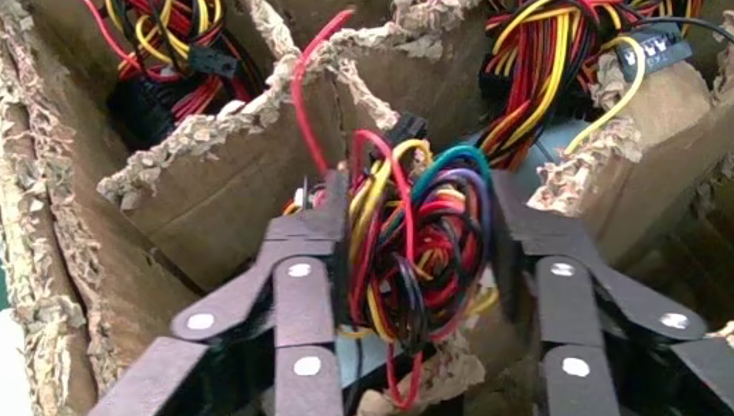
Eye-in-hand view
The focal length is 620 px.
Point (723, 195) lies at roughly 31.1cm from the camera.
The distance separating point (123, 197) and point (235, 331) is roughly 11.2cm.
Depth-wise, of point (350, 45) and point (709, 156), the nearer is point (350, 45).
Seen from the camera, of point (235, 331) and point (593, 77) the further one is point (593, 77).
